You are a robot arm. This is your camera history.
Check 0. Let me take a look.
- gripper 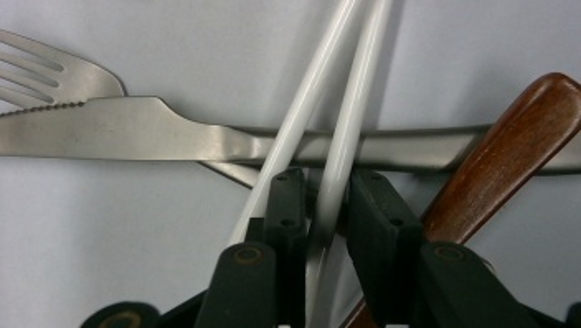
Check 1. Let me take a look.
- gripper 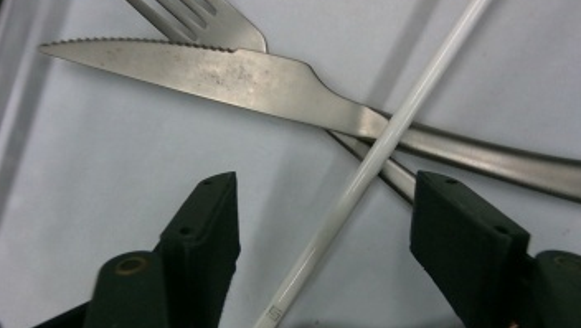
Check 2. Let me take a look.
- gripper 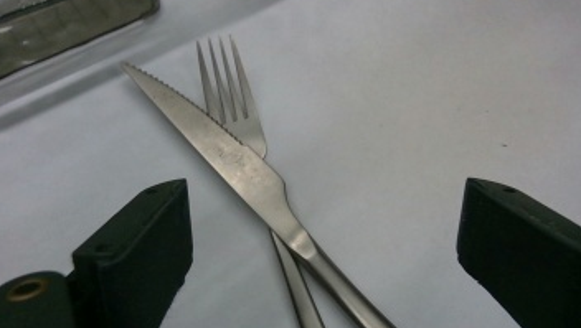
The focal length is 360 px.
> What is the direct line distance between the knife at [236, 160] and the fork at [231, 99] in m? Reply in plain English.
Roughly 0.04 meters.
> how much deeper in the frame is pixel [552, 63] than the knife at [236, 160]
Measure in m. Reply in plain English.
Pixel [552, 63] is 0.06 meters farther back.
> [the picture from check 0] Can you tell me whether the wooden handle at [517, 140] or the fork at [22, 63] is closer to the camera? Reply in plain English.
The wooden handle is nearer the lens.
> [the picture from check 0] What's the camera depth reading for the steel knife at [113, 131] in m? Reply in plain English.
I'd say 0.12 meters.
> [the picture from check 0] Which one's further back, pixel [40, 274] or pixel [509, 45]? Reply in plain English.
Pixel [40, 274].
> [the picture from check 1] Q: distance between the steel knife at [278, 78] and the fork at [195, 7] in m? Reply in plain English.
Somewhere around 0.04 meters.
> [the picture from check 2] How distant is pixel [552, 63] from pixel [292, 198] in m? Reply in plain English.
Close to 0.20 meters.
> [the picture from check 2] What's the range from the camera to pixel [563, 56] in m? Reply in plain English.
Its depth is about 0.24 meters.
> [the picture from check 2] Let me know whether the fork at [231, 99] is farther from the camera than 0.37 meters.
no
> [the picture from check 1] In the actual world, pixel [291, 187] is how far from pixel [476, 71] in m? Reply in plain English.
That's roughly 0.08 meters.
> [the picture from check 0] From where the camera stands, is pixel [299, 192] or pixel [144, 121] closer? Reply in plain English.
Pixel [299, 192] is in front.
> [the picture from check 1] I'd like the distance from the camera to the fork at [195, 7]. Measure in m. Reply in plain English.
The depth is 0.13 meters.
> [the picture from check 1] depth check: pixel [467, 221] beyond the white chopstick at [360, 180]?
no
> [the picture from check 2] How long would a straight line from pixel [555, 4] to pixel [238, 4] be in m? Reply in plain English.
The distance is about 0.23 meters.
